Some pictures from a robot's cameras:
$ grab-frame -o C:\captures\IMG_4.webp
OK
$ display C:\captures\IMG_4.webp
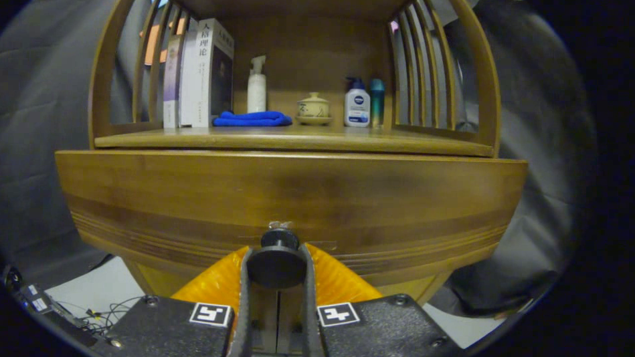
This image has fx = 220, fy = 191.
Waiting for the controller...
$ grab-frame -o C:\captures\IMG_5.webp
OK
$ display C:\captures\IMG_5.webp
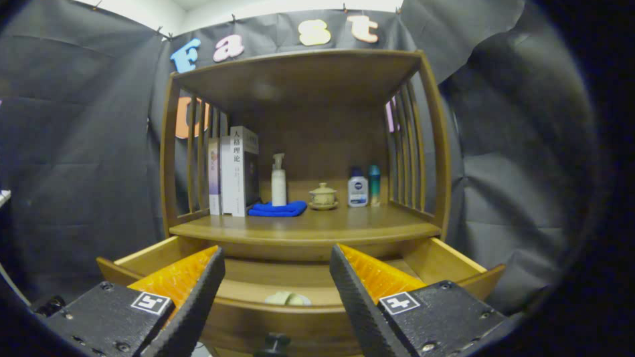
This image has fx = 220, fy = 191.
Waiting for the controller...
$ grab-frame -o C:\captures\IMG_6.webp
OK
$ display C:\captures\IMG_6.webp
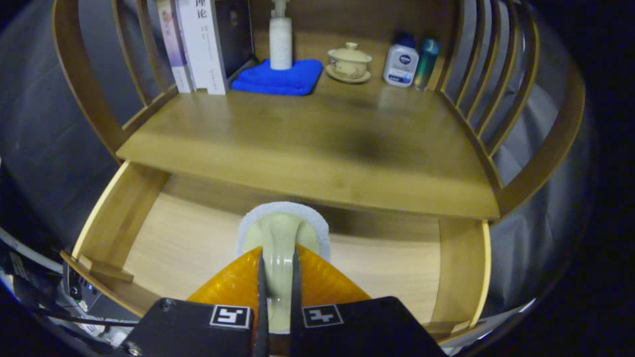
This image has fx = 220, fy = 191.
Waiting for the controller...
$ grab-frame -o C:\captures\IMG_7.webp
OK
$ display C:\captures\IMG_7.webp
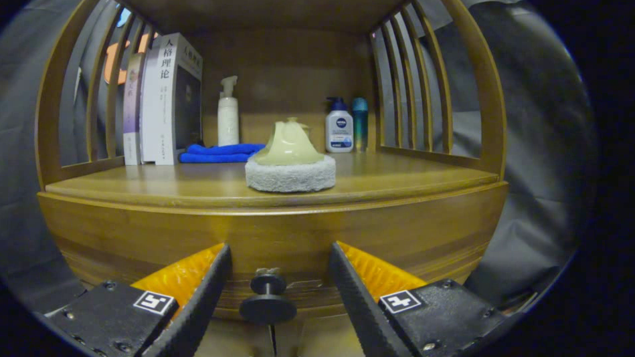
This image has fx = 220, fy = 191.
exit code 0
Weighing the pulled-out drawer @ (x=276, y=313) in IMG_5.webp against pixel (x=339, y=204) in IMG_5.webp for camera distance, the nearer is the pulled-out drawer @ (x=276, y=313) in IMG_5.webp.
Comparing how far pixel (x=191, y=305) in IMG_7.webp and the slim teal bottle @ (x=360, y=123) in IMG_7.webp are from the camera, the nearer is pixel (x=191, y=305) in IMG_7.webp.
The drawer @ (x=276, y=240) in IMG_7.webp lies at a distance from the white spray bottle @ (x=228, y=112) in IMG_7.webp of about 416 millimeters.
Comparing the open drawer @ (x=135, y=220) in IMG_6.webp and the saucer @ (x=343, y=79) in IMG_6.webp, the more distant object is the saucer.
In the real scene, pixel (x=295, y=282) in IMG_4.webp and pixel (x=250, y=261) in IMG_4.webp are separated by 30 millimeters, point to point.
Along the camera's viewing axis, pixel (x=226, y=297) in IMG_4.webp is 80 millimeters out.
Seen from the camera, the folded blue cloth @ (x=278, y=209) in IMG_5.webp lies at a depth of 552 millimeters.
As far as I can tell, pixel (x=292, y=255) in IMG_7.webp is 148 millimeters from the camera.
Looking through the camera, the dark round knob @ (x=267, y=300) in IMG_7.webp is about 102 millimeters away.
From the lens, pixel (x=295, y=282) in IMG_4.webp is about 112 millimeters away.
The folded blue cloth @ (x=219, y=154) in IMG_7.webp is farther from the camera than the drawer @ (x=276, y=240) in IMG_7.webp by 224 millimeters.
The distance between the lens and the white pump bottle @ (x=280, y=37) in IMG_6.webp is 311 millimeters.
